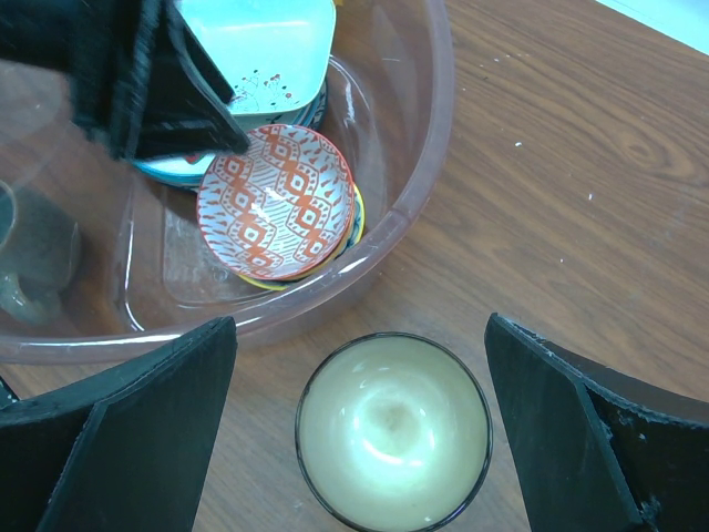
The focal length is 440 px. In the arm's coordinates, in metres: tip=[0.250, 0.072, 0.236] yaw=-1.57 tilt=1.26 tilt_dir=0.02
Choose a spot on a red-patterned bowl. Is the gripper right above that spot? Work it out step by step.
Red-patterned bowl: at (277, 202)
Where the gripper would land: (372, 392)
Offset right in the picture ~ -0.078 m
Offset up in the picture ~ 0.150 m
Picture right, in the arm's axes = (cos(yaw), sin(yaw)) = (cos(-1.57), sin(-1.57)) = (0.001, -1.000)
Picture up, in the arm's axes = (-sin(yaw), cos(yaw)) = (1.000, 0.001)
Move = offset right * picture right + offset up * picture up = -0.078 * (0.001, -1.000) + 0.150 * (1.000, 0.001) = (0.150, 0.078) m
New position = tip + move = (0.250, 0.072) + (0.150, 0.078) = (0.400, 0.150) m
Distance to move = sqrt(0.150**2 + 0.078**2) = 0.169 m
Lined up (within 0.02 m)? 0.169 >= 0.02, so no
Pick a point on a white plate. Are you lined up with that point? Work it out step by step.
White plate: at (269, 47)
Where the gripper would land: (372, 392)
Offset right in the picture ~ -0.093 m
Offset up in the picture ~ 0.302 m
Picture right, in the arm's axes = (cos(yaw), sin(yaw)) = (cos(-1.57), sin(-1.57)) = (0.001, -1.000)
Picture up, in the arm's axes = (-sin(yaw), cos(yaw)) = (1.000, 0.001)
Move = offset right * picture right + offset up * picture up = -0.093 * (0.001, -1.000) + 0.302 * (1.000, 0.001) = (0.302, 0.093) m
New position = tip + move = (0.250, 0.072) + (0.302, 0.093) = (0.552, 0.165) m
Distance to move = sqrt(0.302**2 + 0.093**2) = 0.316 m
Lined up (within 0.02 m)? 0.316 >= 0.02, so no
